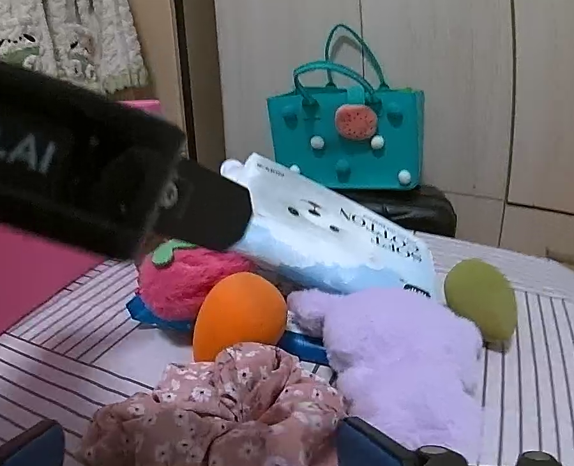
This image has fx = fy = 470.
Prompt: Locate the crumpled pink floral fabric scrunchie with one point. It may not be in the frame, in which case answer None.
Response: (226, 444)

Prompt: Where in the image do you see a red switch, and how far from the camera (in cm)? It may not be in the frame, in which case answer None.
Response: None

